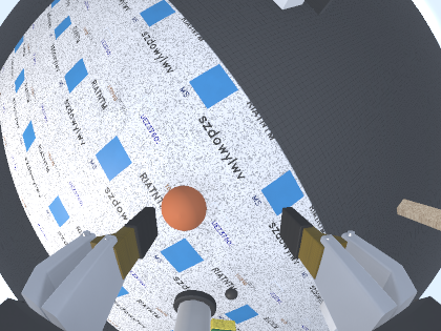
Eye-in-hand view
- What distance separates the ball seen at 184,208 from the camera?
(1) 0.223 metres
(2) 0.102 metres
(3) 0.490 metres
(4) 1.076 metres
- 1
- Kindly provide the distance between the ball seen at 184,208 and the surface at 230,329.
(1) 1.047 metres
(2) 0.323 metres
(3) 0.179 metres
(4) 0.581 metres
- 2
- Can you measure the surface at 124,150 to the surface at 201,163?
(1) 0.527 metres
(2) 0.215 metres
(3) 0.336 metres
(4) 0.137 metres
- 4
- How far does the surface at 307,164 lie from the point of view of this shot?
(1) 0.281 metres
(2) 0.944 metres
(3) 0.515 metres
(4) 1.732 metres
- 2
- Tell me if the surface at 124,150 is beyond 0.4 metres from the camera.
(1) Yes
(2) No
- 2
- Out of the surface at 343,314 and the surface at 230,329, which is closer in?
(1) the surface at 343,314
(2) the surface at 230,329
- 1
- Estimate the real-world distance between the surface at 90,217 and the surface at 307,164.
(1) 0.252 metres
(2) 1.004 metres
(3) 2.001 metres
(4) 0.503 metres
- 2
